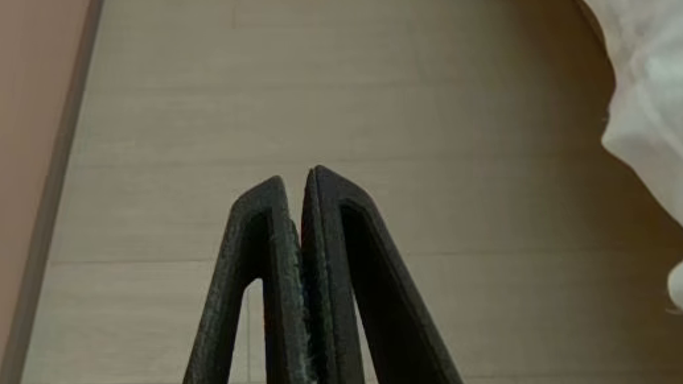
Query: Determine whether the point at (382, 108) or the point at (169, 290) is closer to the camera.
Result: point at (169, 290)
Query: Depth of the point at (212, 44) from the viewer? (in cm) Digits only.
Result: 147.7
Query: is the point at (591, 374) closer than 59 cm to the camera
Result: No
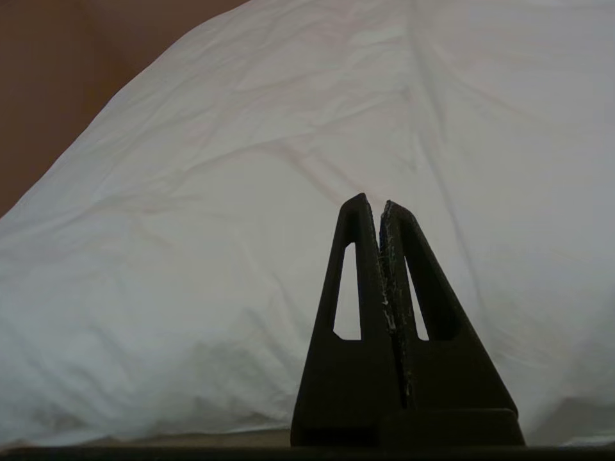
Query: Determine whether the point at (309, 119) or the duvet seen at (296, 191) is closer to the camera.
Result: duvet seen at (296, 191)
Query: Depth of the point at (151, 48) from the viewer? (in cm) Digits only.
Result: 269.8
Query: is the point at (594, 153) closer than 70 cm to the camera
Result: Yes
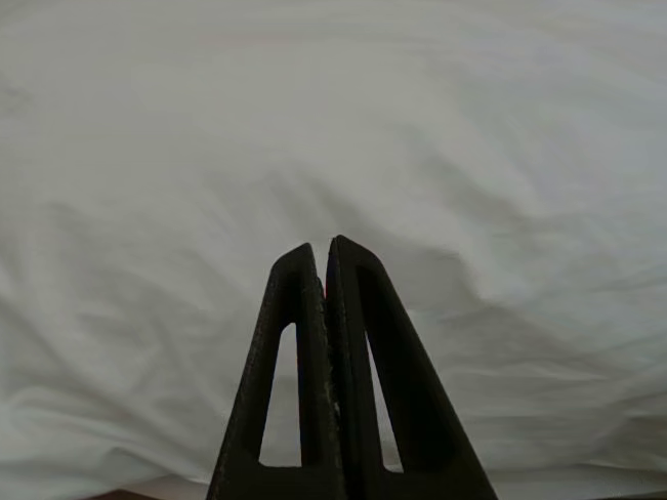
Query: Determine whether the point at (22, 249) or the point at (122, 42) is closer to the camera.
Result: point at (22, 249)
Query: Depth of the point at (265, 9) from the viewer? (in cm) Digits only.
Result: 43.6
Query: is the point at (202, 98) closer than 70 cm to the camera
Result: Yes
